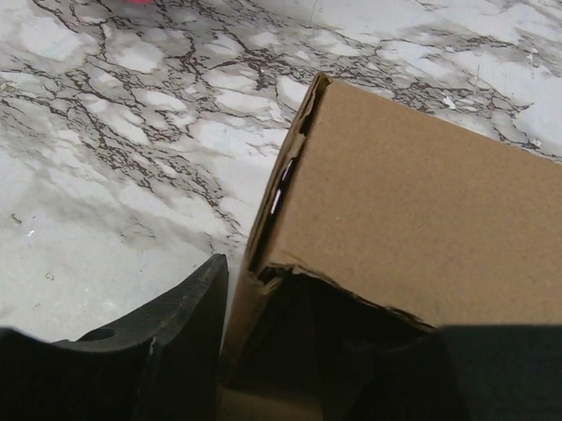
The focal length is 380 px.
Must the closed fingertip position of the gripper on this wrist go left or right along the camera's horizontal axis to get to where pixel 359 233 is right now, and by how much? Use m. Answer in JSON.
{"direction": "right", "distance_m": 0.021}

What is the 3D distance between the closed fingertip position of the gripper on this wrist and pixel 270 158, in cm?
5.5

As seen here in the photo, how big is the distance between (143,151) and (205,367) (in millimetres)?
106

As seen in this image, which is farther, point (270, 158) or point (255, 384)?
point (270, 158)

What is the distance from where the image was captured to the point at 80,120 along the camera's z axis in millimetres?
174

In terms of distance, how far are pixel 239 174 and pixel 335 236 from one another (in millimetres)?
105

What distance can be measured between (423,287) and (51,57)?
7.95 inches

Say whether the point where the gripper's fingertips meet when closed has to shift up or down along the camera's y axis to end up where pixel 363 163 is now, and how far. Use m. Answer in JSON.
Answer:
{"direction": "up", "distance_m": 0.031}

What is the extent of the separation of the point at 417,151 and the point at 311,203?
3.1cm

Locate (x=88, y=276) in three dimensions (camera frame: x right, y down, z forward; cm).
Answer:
(-7.3, 2.5, 14.4)

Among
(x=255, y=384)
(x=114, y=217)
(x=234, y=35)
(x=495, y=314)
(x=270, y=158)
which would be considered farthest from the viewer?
(x=234, y=35)

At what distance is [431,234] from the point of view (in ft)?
0.26

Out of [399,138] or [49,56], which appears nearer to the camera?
[399,138]

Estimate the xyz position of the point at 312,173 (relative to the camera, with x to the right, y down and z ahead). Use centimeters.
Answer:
(0.7, -0.8, 8.2)

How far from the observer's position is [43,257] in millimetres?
145

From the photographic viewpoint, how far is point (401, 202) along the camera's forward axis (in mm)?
81

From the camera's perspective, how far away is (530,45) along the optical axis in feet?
0.84

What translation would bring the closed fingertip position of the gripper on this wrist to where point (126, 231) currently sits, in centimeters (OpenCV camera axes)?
(-5.7, -1.2, 0.5)

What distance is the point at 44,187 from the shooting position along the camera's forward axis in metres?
0.16

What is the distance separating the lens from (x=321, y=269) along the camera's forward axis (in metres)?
0.07

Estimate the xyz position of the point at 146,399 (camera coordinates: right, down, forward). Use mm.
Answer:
(-21, 30, 59)

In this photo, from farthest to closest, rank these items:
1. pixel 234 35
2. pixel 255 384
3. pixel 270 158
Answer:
pixel 234 35
pixel 270 158
pixel 255 384

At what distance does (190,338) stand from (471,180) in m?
0.07

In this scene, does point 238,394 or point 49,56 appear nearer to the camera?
point 238,394

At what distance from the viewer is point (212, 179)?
17.1 centimetres

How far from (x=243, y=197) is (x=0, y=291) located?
0.319 feet

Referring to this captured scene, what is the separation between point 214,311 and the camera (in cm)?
11.5
